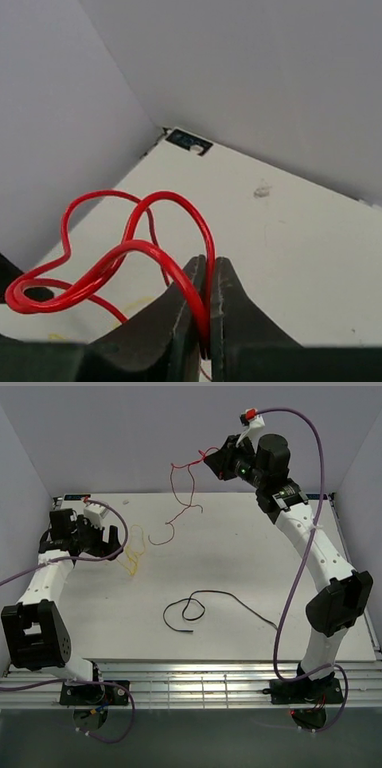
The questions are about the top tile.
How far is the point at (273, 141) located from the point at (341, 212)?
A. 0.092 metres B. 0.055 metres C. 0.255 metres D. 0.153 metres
D.
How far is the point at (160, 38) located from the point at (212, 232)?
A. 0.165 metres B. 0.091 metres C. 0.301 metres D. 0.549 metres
C.
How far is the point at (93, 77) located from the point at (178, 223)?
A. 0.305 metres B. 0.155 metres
A.
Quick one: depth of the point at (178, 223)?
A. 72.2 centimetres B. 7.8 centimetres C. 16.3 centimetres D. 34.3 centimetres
A.
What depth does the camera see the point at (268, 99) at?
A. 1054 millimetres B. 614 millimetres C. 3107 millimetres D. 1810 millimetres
B.
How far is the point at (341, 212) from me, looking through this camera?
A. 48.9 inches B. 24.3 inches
B.
